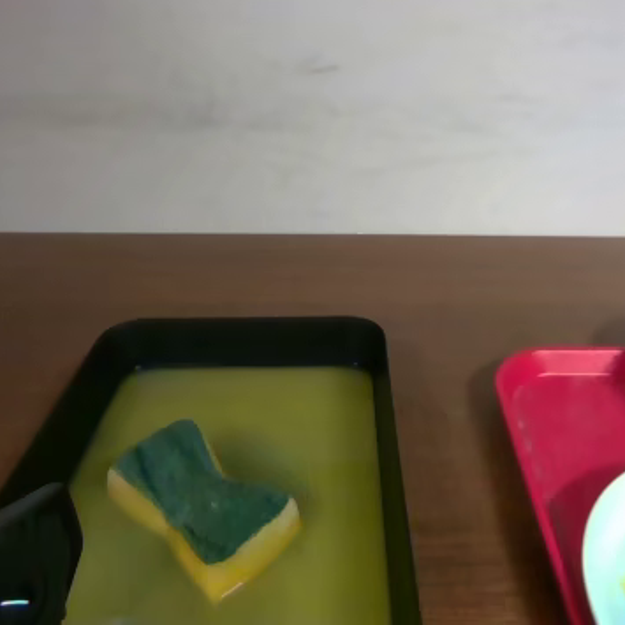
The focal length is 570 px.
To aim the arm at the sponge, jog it 63 mm to the left and 133 mm down.
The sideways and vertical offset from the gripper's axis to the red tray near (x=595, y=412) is 151 mm to the right and 153 mm down.
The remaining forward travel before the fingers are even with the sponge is 124 mm.
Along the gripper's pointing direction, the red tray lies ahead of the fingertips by 236 mm.
